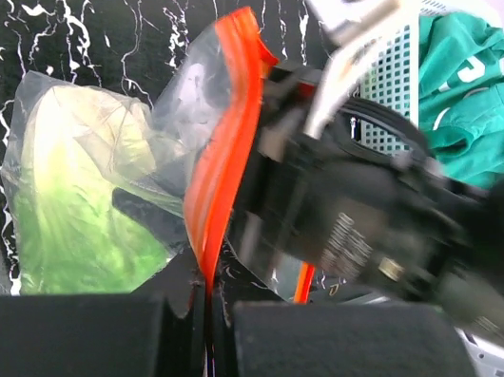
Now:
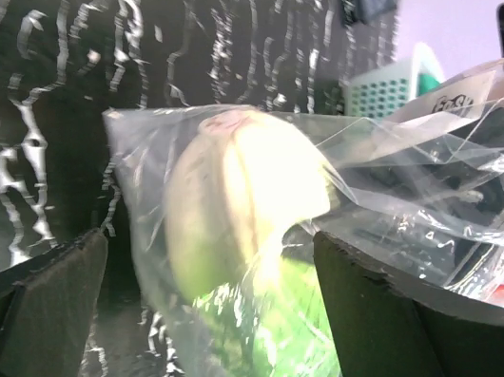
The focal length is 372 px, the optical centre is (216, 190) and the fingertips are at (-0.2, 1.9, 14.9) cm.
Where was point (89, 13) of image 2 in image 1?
[39, 39]
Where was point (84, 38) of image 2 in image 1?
[37, 58]
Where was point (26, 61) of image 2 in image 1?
out of view
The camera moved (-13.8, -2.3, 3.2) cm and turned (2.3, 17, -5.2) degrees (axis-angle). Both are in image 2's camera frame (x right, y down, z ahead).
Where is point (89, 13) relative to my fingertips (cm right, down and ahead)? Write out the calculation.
In image 1: (39, 39)
Lens distortion: small
Corrected for the turn = (39, 39) rotated by (-2.3, -17, 5.2) degrees = (-100, 2)
Disparity in x = -100 − 89 = -189 px
Pixels from centre = -100 − 216 = -316 px
Depth = (focal length × move right − pixels from centre × move ahead) ÷ disparity = (372 × (-13.8) − (-316) × 3.2) ÷ (-189) = (-5133.6 − (-1011.2)) ÷ (-189) = -4122.4 ÷ (-189) = 21.8 cm
Right of the camera = (x − centre x) × depth ÷ focal length = (89 − 216) × 21.8 ÷ 372 = -7.4 cm
Down from the camera = (y − centre y) × depth ÷ focal length = (13 − 190) × 21.8 ÷ 372 = -10.4 cm
Offset = (right, down, depth) − fingertips = (-7.4, -10.4, 21.8) − (-0.2, 1.9, 14.9) = (-7.2, -12.3, 6.9) cm
Would the fingertips close on that exact spot? no
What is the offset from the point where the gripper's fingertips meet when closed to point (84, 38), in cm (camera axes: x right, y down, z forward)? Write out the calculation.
In image 1: (37, 58)
Lens distortion: small
Corrected for the turn = (37, 58) rotated by (-2.3, -17, 5.2) degrees = (-106, 24)
Disparity in x = -106 − 84 = -190 px
Pixels from centre = -106 − 216 = -322 px
Depth = (focal length × move right − pixels from centre × move ahead) ÷ disparity = (372 × (-13.8) − (-322) × 3.2) ÷ (-190) = (-5133.6 − (-1030.4)) ÷ (-190) = -4103.2 ÷ (-190) = 21.6 cm
Right of the camera ≈ -7.8 cm
Down from the camera ≈ -8.9 cm
Offset = (right, down, depth) − fingertips = (-7.8, -8.9, 21.6) − (-0.2, 1.9, 14.9) = (-7.6, -10.8, 6.7) cm
Would the fingertips close on that exact spot? no
